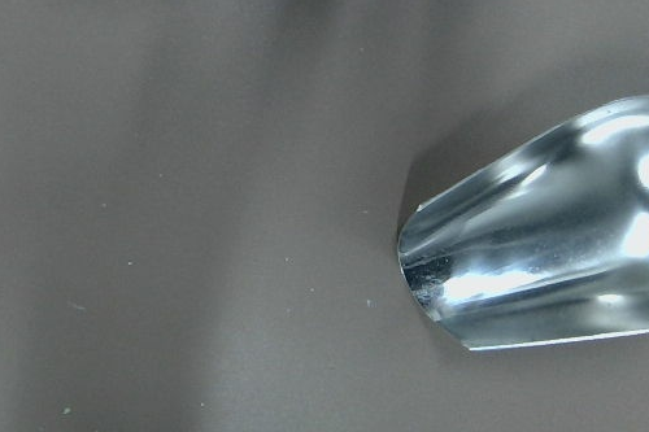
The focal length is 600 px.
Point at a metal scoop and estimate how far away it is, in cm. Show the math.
Location: (535, 252)
Edge pixels: (525, 144), (543, 345)
Apparent span = sqrt((543 - 525)^2 + (345 - 144)^2) = 202 px
Actual span ≈ 8.9 cm
Depth = focal length * actual span / apparent span = 600 * 8.9 / 202 = 26.4 cm
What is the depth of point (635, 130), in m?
0.252
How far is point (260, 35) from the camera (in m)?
0.288
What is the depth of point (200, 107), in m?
0.288
